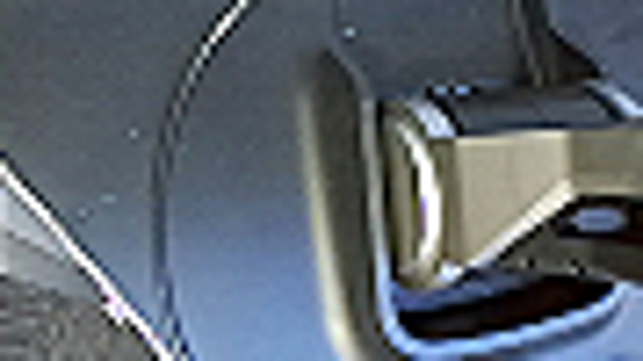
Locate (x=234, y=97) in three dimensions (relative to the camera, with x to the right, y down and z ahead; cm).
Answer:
(-5.8, -5.6, 43.6)

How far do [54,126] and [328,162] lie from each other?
0.17 metres

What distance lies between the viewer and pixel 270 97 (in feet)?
1.46

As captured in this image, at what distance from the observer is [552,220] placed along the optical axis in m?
0.33

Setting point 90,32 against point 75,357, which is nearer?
point 90,32

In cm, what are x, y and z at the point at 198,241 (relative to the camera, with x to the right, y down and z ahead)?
(-7.7, 3.8, 42.0)

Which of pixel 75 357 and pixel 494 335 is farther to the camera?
pixel 75 357

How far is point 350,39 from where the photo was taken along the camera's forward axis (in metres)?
0.50

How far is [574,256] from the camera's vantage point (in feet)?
1.05

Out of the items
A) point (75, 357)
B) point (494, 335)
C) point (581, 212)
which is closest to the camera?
point (581, 212)

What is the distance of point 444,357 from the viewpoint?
444mm

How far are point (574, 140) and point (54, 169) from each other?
0.967 ft

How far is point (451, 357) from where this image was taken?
0.45 meters

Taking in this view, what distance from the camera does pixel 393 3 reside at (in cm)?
51.9

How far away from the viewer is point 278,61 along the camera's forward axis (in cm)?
44.9

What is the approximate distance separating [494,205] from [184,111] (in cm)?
20.6

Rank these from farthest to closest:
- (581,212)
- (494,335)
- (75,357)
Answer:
(75,357) → (494,335) → (581,212)

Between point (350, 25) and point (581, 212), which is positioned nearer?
point (581, 212)

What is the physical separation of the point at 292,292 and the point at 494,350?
0.16 meters

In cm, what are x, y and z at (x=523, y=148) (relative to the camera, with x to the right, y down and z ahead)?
(10.3, -1.7, 32.4)

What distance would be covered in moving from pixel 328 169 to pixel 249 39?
0.10m

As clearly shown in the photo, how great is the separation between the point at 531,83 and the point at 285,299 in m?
0.28

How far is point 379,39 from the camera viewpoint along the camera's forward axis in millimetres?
507
